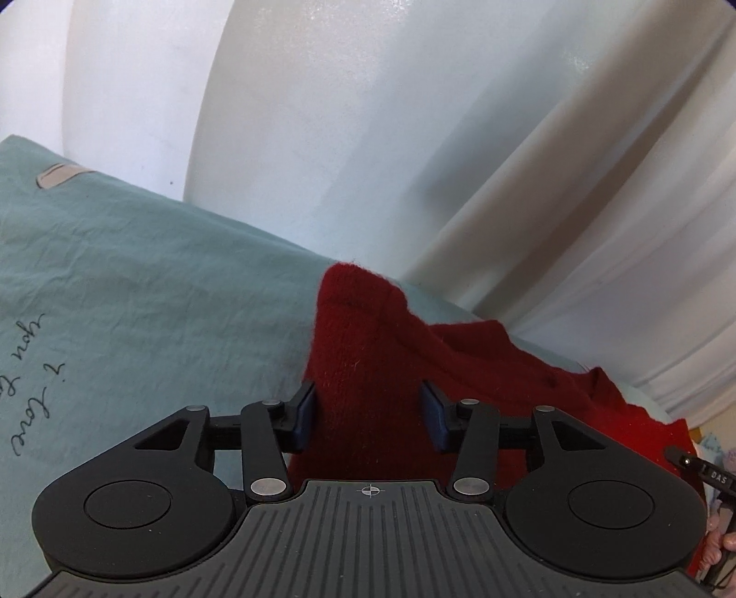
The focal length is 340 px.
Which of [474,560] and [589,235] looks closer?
[474,560]

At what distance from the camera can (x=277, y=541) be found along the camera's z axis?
0.153 ft

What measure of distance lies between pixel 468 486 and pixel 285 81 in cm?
26.1

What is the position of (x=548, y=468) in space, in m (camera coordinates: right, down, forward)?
(0.038, 0.035, 0.063)

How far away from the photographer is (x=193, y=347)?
0.18 m

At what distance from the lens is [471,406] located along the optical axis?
10.4 centimetres

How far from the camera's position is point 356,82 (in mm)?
211

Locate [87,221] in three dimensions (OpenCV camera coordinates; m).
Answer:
(-0.217, -0.066, 0.193)

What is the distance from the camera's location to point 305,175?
0.881ft

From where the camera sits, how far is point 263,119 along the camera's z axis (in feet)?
0.76

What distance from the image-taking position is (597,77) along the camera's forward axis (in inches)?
6.34

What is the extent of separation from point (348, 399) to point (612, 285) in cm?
35.9

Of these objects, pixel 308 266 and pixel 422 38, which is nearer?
pixel 422 38

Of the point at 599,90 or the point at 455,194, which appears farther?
the point at 455,194

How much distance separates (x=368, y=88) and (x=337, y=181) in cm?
8.4

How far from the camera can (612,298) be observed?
0.35 metres

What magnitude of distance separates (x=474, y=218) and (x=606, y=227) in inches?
5.84
